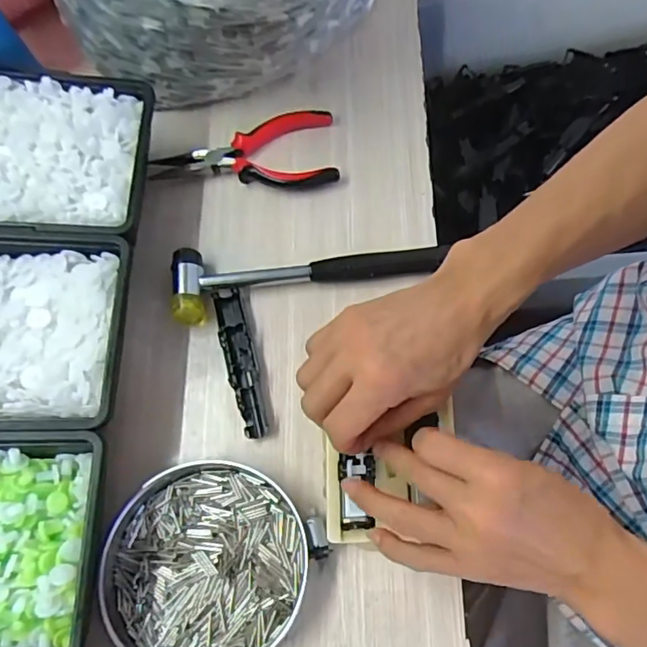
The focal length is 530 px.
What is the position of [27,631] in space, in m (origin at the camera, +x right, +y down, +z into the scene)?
(-0.174, 0.185, 0.317)

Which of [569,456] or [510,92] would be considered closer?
[569,456]

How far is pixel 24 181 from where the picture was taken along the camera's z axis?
0.46 m

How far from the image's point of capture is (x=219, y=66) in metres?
0.48

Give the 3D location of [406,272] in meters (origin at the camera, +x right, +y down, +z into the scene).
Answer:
(0.069, -0.038, 0.433)

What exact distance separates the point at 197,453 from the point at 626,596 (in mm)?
297

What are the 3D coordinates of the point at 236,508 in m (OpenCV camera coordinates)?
(-0.059, 0.131, 0.365)

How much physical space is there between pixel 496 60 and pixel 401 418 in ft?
1.89

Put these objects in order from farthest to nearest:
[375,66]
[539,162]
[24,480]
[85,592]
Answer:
[539,162] > [375,66] > [24,480] > [85,592]

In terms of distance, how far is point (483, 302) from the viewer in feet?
1.02

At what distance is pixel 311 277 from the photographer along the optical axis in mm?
438

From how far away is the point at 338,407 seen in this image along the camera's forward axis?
0.31m

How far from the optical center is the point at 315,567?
343 mm

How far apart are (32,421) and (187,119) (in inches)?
12.33

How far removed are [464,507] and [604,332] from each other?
0.25 m

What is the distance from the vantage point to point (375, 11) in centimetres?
55.7

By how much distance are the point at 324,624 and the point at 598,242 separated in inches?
12.01

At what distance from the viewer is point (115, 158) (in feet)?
1.53

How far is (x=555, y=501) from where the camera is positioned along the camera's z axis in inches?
10.43

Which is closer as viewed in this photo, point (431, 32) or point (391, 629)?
point (391, 629)

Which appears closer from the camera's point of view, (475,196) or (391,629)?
(391,629)

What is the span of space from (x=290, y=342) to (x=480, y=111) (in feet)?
1.54

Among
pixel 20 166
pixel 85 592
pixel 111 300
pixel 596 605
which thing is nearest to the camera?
pixel 596 605
